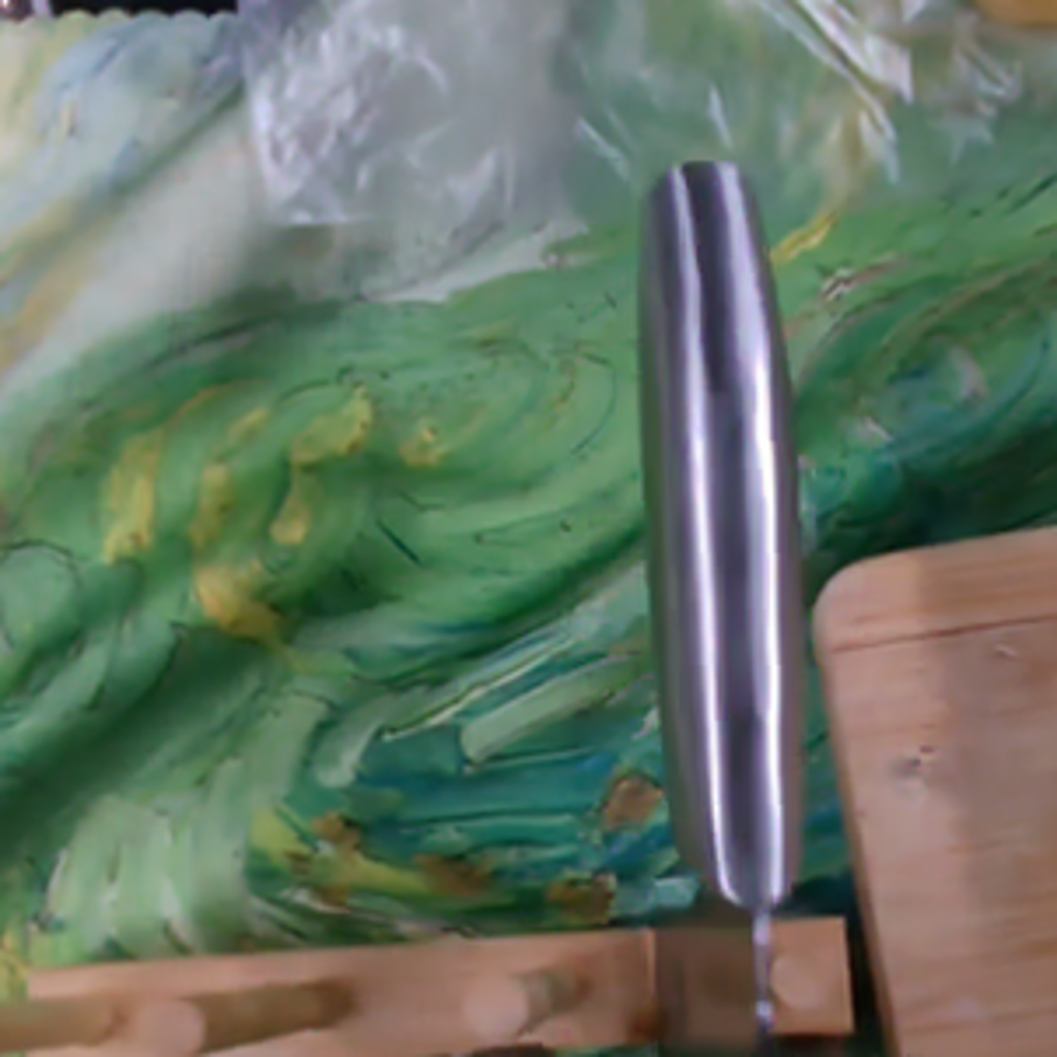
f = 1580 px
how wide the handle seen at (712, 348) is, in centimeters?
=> 2.3 cm
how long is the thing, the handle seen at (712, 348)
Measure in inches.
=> It comes to about 4.8 in.
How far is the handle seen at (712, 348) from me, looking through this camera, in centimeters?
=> Depth: 24.8 cm.
